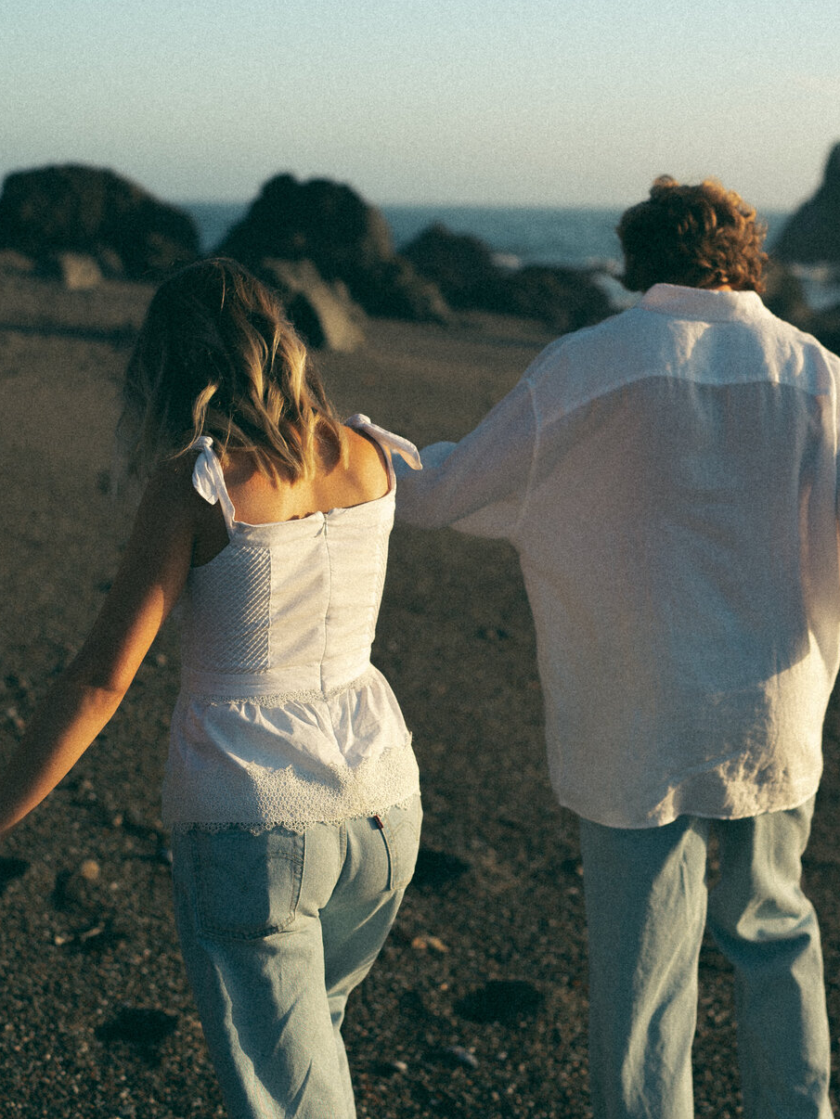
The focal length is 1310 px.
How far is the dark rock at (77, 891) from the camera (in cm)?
326.2
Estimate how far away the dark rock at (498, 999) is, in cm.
301.4
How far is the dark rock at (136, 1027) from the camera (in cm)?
279.3
